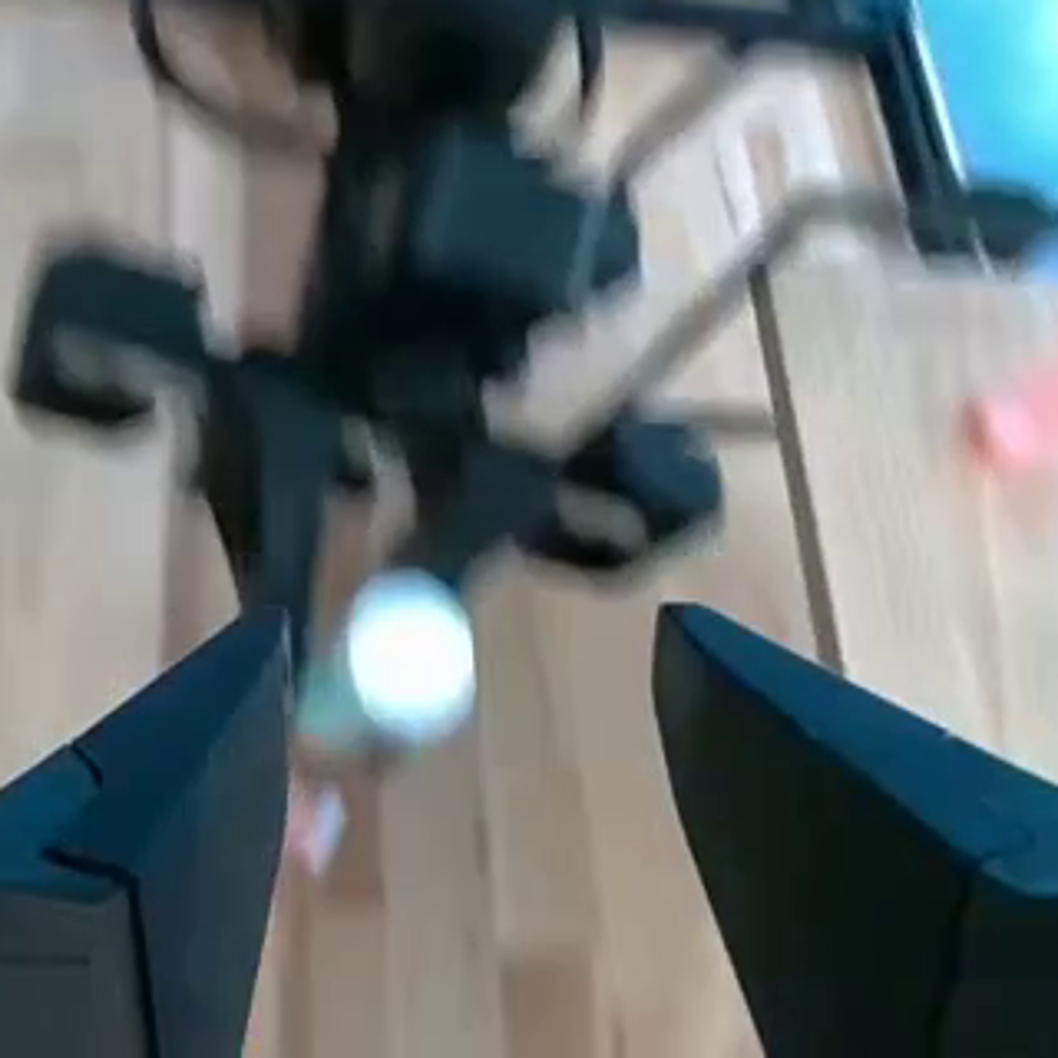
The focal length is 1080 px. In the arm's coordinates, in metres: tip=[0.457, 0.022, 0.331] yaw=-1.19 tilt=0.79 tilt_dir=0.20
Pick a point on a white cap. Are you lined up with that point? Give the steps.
White cap: pixel (408, 626)
Where the gripper would land, going straight down: (253, 859)
Offset right in the picture ≈ 0.010 m
Offset up in the picture ≈ 0.027 m
Picture right, in the arm's axes = (cos(yaw), sin(yaw)) = (cos(-1.19), sin(-1.19)) = (0.372, -0.928)
Picture up, in the arm's axes = (-sin(yaw), cos(yaw)) = (0.928, 0.372)
Move = offset right * picture right + offset up * picture up = 0.010 * (0.372, -0.928) + 0.027 * (0.928, 0.372) = (0.029, 0.001) m
Goal = tip + move = (0.457, 0.022) + (0.029, 0.001) = (0.486, 0.023) m
Distance to move = sqrt(0.029^2 + 0.001^2) = 0.029 m
Lined up (within 0.02 m)? 0.029 >= 0.02, so no
